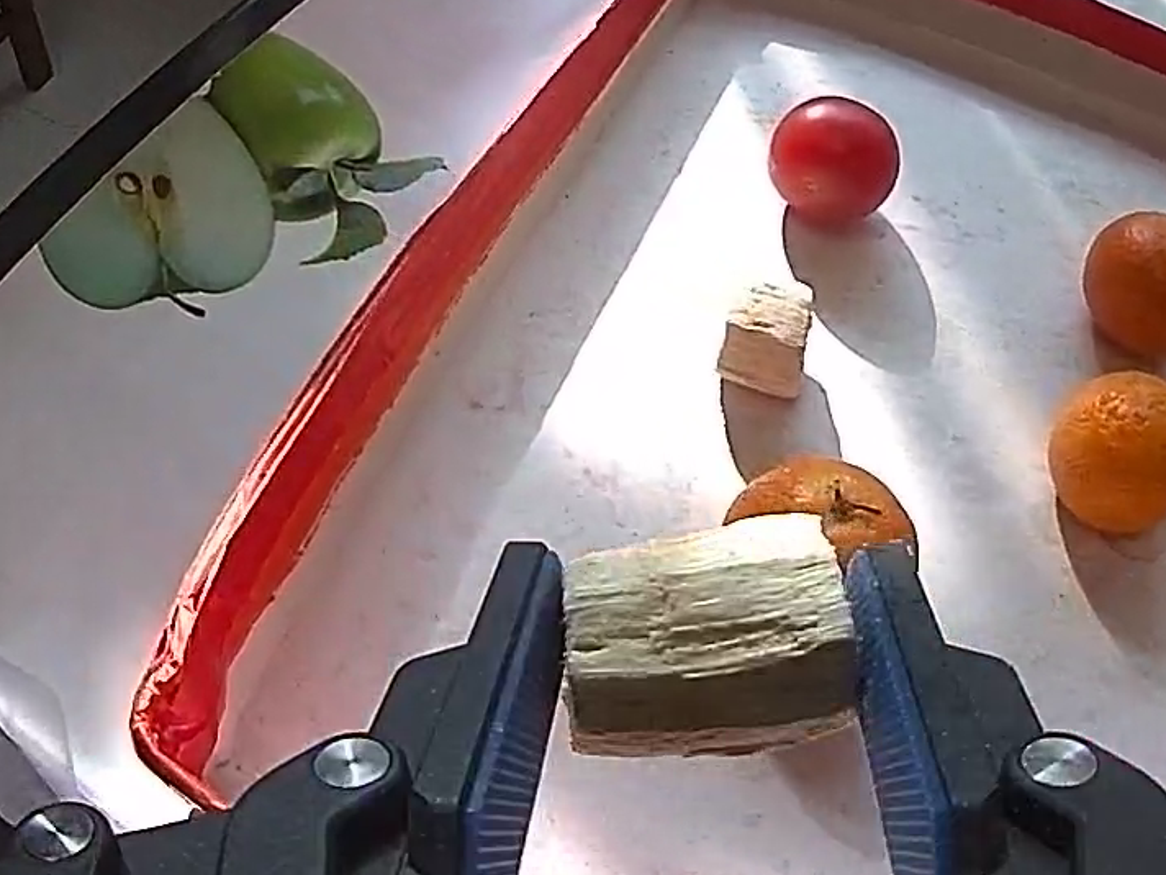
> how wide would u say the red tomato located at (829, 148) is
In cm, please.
Around 3.2 cm, I'd say.
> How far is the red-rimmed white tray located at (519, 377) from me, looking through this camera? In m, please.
Estimated at 0.209 m.
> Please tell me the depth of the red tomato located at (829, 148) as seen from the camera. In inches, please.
The red tomato located at (829, 148) sits about 9.3 in away.
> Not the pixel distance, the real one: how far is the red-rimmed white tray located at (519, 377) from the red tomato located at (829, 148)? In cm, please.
Approximately 9.0 cm.
